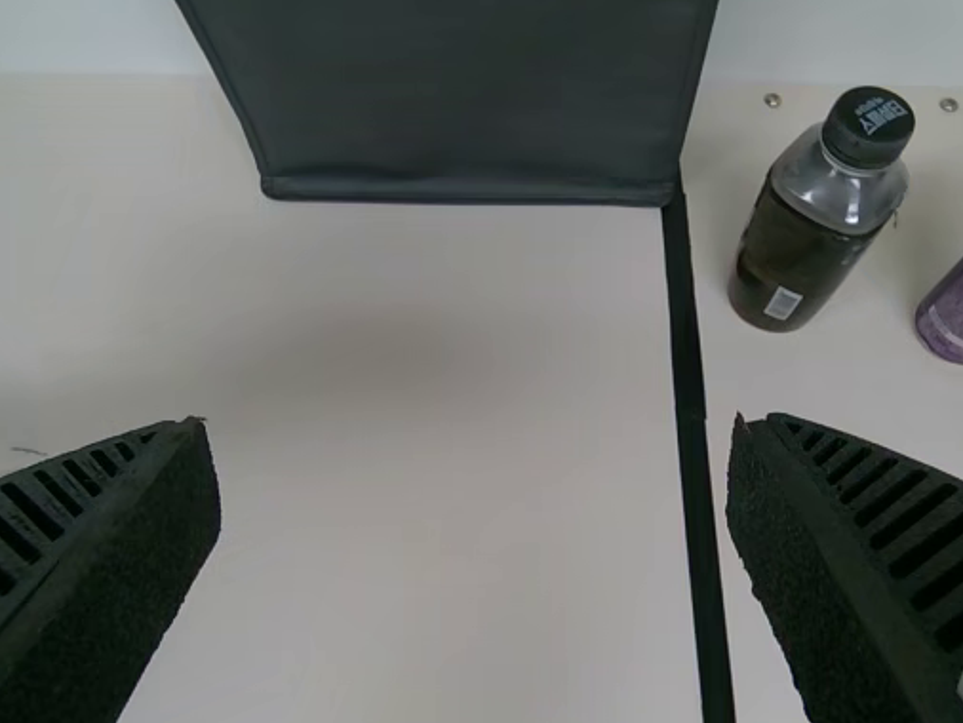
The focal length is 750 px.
To pick up the bottle at [836, 185], how wide is it across?
66 mm, roughly.
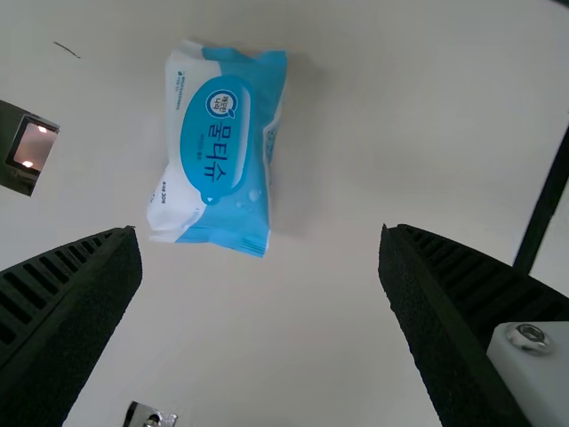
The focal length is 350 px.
To pick up the wet wipes pack, how wide is it across?
71 mm, roughly.
